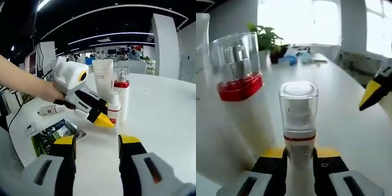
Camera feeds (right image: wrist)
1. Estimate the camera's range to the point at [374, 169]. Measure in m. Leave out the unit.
0.101
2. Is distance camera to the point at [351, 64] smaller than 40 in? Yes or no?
no
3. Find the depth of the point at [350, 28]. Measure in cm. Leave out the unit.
160.5
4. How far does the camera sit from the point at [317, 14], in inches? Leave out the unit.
62.7
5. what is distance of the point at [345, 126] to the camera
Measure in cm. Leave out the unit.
19.6
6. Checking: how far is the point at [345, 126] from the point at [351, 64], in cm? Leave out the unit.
189.3
